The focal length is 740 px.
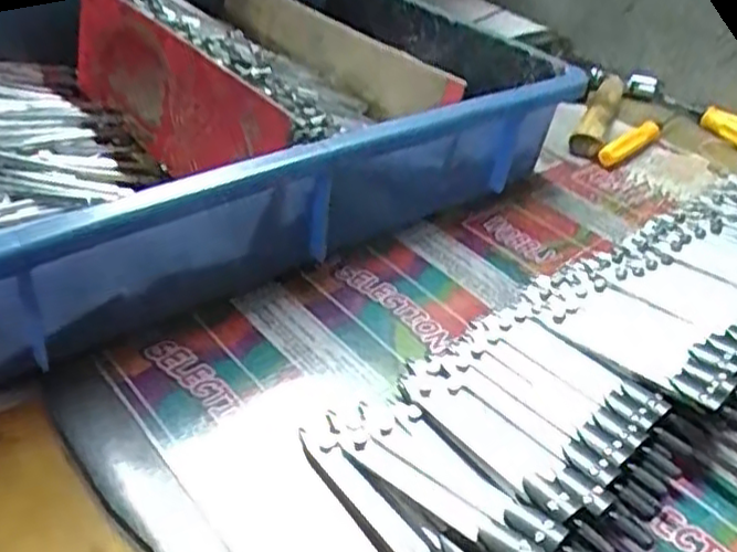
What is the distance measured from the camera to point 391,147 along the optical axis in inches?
15.09

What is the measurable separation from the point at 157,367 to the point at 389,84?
0.245 metres

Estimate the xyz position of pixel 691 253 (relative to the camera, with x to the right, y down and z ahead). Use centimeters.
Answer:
(18.5, -1.3, 42.2)

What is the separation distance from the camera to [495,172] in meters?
0.469

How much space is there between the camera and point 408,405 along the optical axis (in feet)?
1.065

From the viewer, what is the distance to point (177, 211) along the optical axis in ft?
1.029

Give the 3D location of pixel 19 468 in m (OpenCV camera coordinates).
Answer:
(-0.136, 0.075, 0.287)

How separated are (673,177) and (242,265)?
330 millimetres

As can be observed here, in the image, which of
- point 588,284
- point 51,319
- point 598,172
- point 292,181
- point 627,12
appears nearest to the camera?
point 51,319

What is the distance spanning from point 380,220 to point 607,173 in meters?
0.197

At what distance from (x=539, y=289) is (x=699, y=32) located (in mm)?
349

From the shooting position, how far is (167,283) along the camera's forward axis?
34.5 cm

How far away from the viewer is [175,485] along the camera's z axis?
0.948 ft

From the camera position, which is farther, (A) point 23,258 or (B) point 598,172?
(B) point 598,172

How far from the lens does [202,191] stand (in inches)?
12.51

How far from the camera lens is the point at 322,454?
11.98 inches

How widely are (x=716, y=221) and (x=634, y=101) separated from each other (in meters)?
0.203

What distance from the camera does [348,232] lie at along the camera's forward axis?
0.406m

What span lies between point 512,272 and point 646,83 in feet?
0.978

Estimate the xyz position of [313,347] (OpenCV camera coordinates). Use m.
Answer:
(-0.027, 0.035, 0.357)

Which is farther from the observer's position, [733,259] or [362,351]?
[733,259]

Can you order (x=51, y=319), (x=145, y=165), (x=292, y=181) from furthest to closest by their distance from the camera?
(x=145, y=165)
(x=292, y=181)
(x=51, y=319)

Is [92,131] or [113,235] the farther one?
[92,131]
